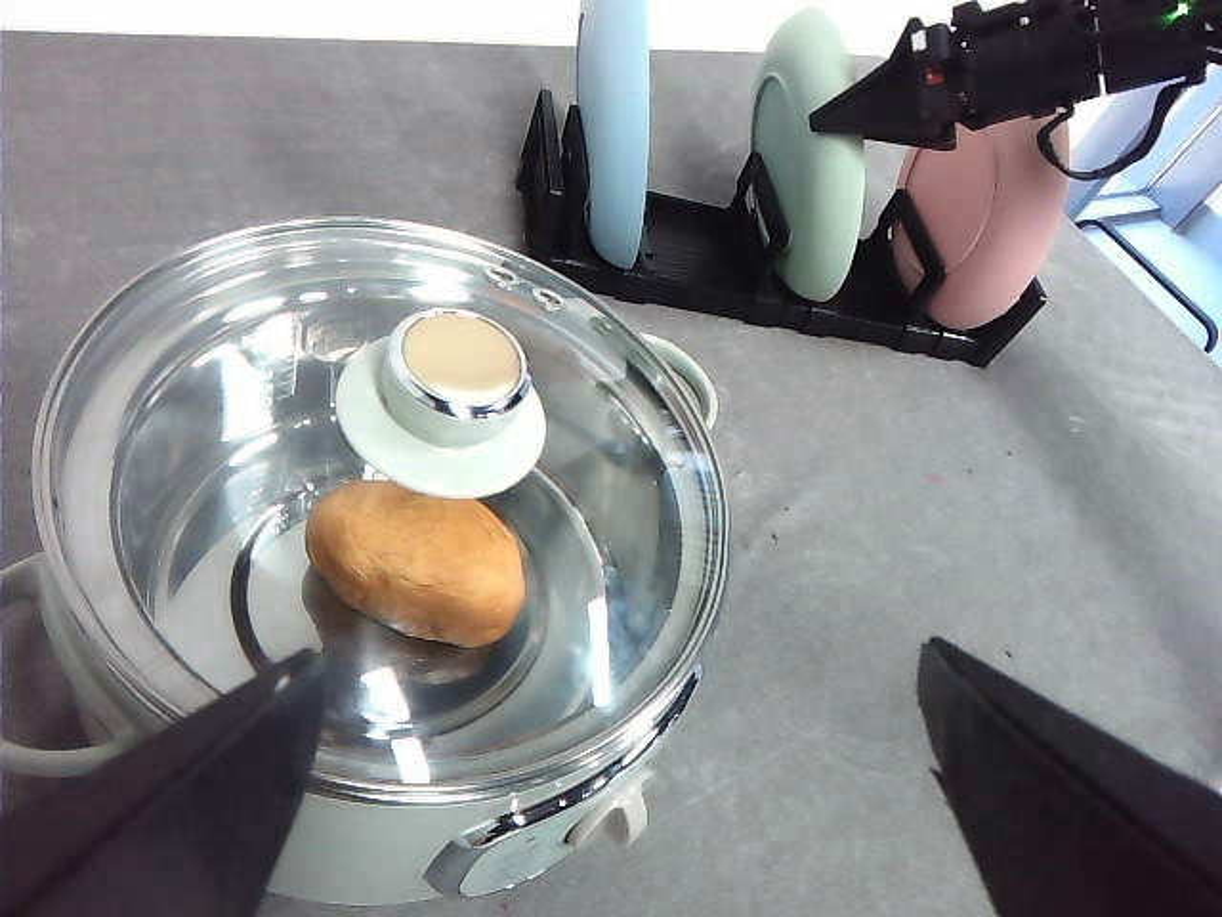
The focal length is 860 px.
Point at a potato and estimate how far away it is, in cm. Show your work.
Location: (430, 564)
Endpoints: (306, 539), (524, 585)
Apparent size = √((524 − 306)² + (585 − 539)²) = 223 px
Physical size ≈ 9.0 cm
Distance from the camera = focal length × physical size ÷ apparent size = 860 × 9.0 ÷ 223 = 34.7 cm
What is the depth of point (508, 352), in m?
0.290
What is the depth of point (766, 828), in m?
0.433
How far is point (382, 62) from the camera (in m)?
0.730
